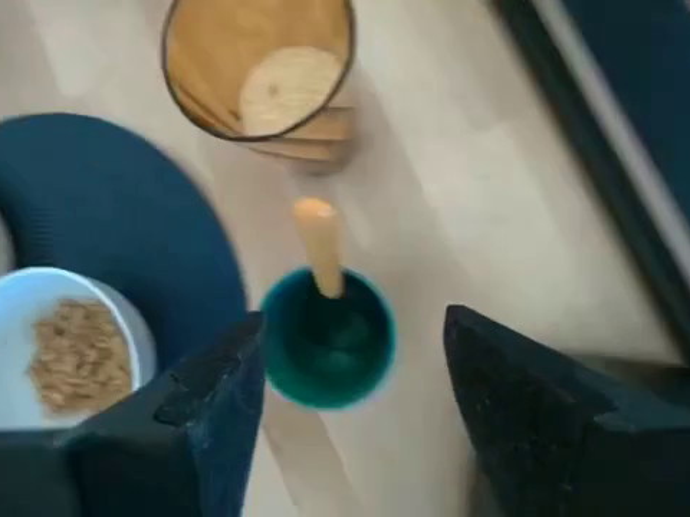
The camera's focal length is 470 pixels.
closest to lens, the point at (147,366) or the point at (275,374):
The point at (275,374)
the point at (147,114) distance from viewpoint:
37 centimeters
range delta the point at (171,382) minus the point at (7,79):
-32 centimeters
